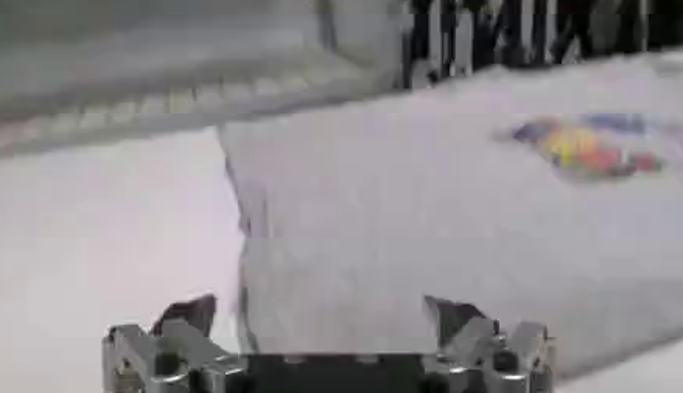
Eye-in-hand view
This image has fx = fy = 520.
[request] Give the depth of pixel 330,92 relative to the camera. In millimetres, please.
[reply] 1024 millimetres.
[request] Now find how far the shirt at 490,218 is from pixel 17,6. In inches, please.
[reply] 47.1 inches.
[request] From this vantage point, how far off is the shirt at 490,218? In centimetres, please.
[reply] 38.3 centimetres.
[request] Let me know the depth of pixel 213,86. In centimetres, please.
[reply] 107.5 centimetres.
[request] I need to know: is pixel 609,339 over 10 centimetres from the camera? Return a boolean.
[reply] True
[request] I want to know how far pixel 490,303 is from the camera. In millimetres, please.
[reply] 300 millimetres.
